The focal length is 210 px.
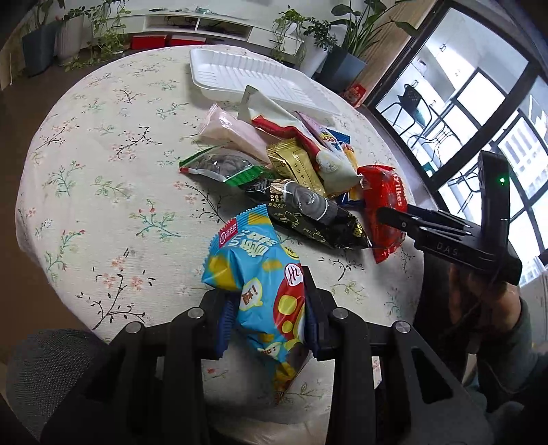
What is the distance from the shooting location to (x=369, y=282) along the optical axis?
0.625 feet

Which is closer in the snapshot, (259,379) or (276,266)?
(276,266)

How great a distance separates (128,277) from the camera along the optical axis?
11.7cm

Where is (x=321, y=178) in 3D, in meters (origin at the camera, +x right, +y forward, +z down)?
(0.053, 0.202, -0.040)

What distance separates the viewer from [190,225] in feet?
0.52

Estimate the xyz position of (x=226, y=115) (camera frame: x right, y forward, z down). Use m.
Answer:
(-0.044, 0.208, -0.113)

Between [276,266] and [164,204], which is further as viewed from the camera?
[164,204]

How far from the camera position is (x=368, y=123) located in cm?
47.4

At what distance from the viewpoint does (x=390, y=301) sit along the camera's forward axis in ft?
0.61

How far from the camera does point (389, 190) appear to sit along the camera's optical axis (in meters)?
0.21

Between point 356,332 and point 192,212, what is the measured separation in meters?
0.14

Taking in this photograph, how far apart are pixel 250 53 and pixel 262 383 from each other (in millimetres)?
650

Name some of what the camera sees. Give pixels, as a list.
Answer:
- grey chair [45,370]

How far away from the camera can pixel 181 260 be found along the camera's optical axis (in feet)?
0.46

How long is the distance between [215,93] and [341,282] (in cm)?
26.9

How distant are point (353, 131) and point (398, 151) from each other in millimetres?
2100

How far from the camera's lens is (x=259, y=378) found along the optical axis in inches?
4.32
